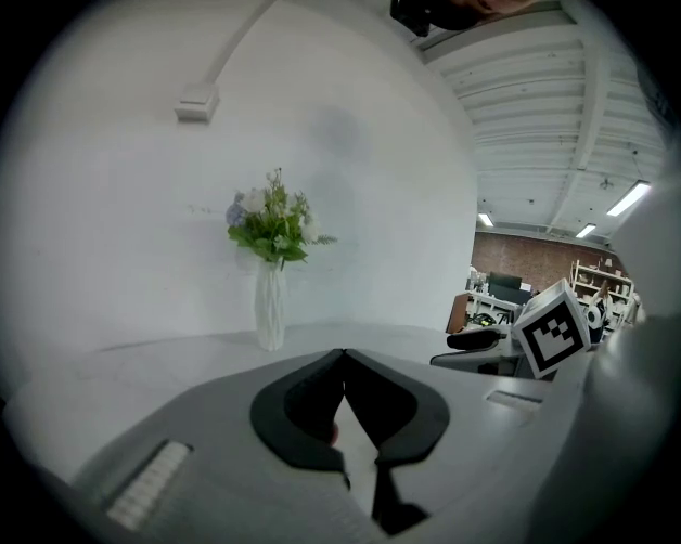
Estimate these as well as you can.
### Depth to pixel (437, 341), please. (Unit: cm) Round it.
47

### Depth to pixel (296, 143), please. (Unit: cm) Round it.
38

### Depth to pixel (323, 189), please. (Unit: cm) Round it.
45

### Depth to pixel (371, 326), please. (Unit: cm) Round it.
55

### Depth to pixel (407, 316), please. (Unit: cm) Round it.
83

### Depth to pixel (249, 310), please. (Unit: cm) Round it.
40

